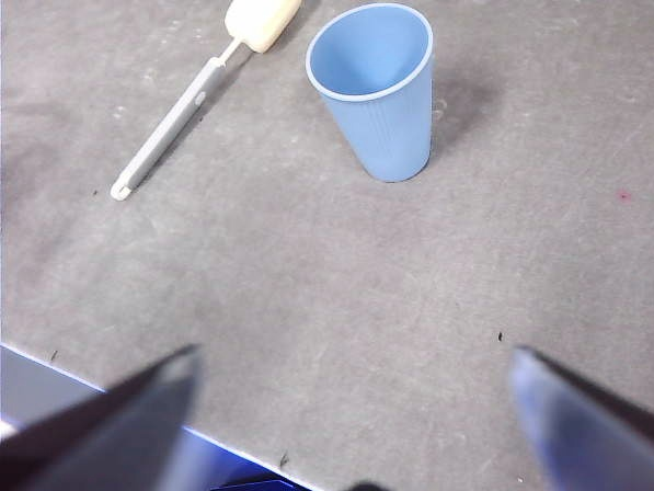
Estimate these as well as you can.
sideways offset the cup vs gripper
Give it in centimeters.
right by 0.9 centimetres
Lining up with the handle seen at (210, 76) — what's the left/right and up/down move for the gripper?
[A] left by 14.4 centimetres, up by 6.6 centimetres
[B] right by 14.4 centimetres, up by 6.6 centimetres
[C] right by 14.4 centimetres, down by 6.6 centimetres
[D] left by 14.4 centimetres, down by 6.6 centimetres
[A]
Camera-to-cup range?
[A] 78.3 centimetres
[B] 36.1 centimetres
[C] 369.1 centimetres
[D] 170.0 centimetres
[B]
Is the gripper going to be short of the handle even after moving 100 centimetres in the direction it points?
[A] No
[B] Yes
[A]
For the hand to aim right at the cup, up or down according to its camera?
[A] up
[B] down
[A]
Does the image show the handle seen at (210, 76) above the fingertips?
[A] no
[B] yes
[B]
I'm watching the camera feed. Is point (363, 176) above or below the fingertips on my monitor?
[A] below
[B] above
[B]
